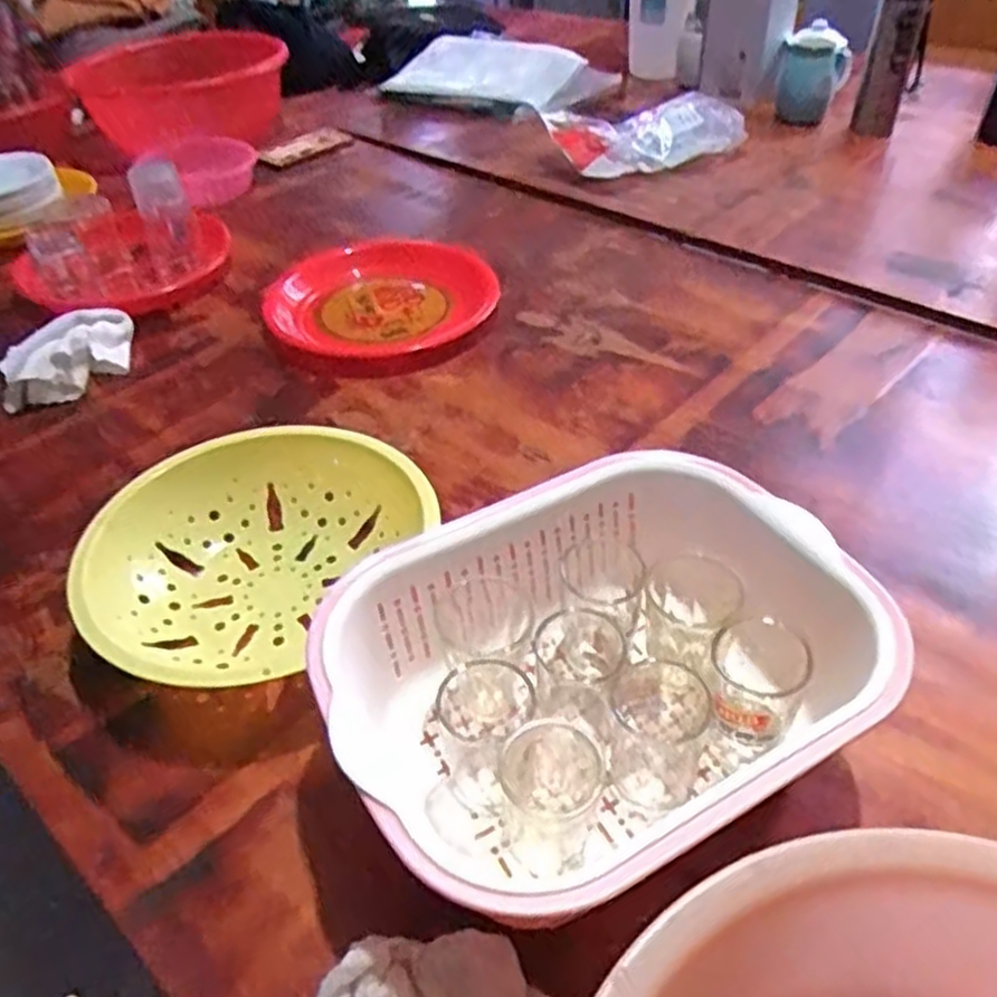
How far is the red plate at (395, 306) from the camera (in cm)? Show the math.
Endpoints: (261, 297), (500, 297)
Actual span ≈ 27.1 cm
Apparent span = 500 − 261 = 239 px
Focal length ≈ 810 px
Depth = focal length × actual span / apparent span = 810 × 27.1 / 239 = 91.8 cm
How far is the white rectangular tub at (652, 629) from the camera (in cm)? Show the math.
Endpoints: (372, 819), (825, 527)
Actual span ≈ 32.2 cm
Apparent span = √((825 − 372)² + (819 − 527)²) = 539 px
Depth = focal length × actual span / apparent span = 810 × 32.2 / 539 = 48.4 cm
